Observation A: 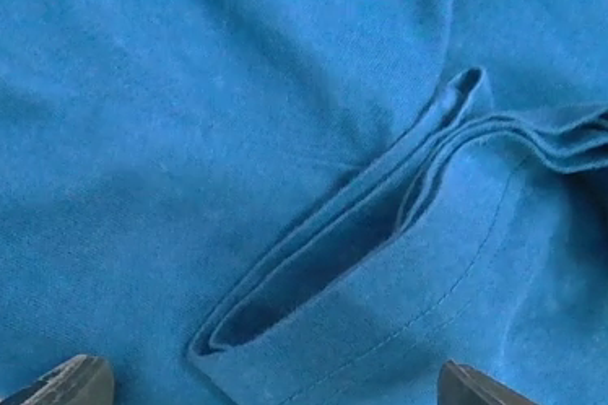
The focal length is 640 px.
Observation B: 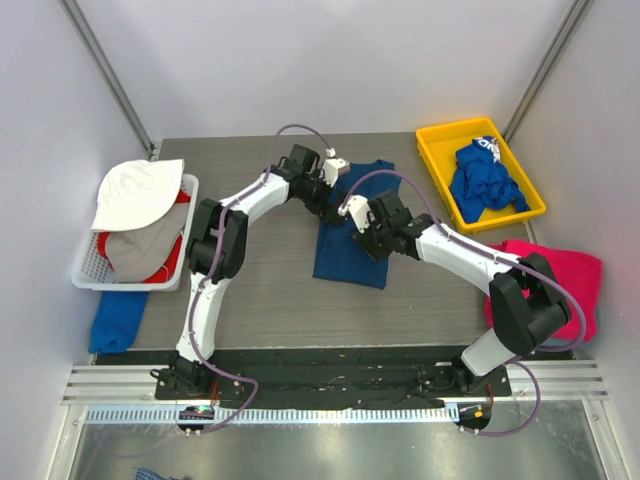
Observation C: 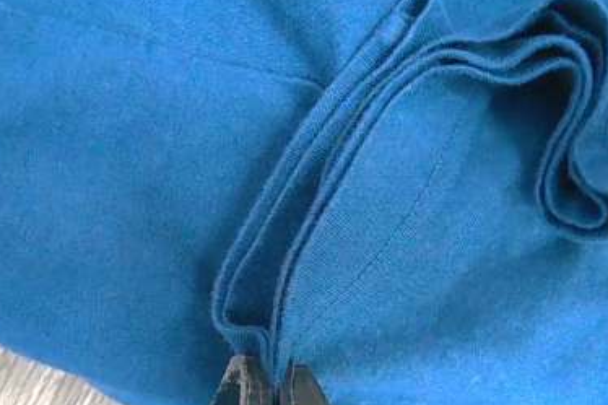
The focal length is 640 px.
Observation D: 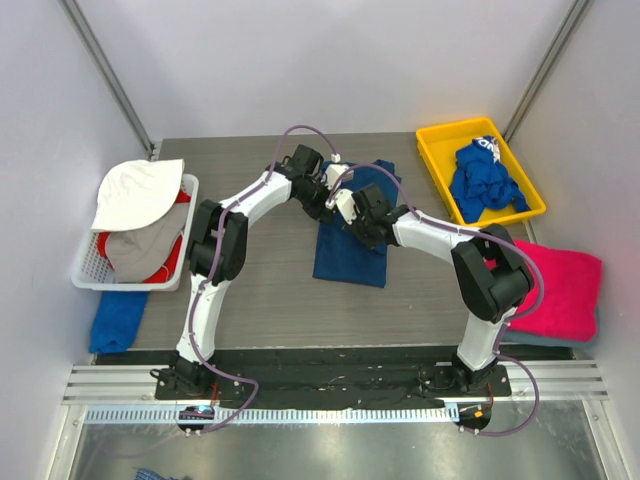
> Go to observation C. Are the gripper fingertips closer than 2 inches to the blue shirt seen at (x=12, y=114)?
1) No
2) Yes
1
